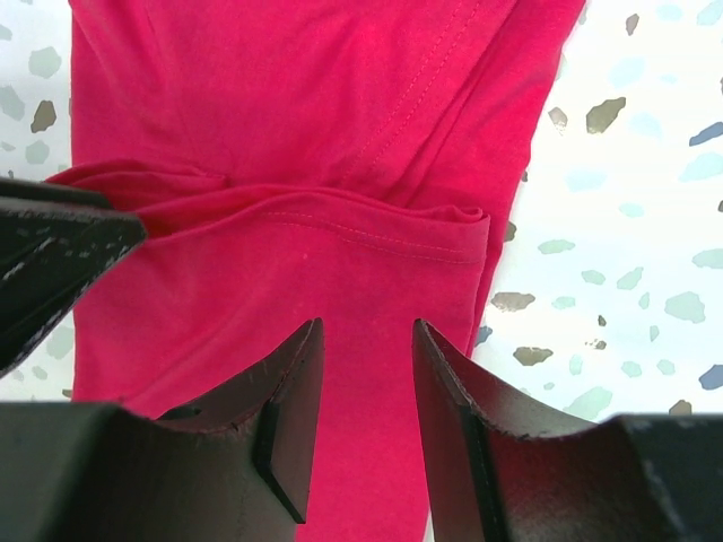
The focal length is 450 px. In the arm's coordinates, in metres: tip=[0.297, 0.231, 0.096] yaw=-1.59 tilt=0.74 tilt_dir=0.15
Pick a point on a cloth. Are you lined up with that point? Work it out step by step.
Cloth: pixel (318, 157)
Going straight down, the gripper lands at: (388, 295)
Gap right in the image ≈ -0.034 m
Gap up in the image ≈ 0.065 m
Image right, in the arm's axes = (cos(yaw), sin(yaw)) = (cos(-1.59), sin(-1.59)) = (-0.019, -1.000)
Image up, in the arm's axes = (-sin(yaw), cos(yaw)) = (1.000, -0.019)
Move = gap right × image right + gap up × image up = -0.034 × (-0.019, -1.000) + 0.065 × (1.000, -0.019) = (0.066, 0.033) m
Target = tip + move = (0.297, 0.231) + (0.066, 0.033) = (0.363, 0.264) m
Distance to move = √(0.066² + 0.033²) = 0.074 m
Lined up (within 0.02 m)? 0.074 ≥ 0.02, so no
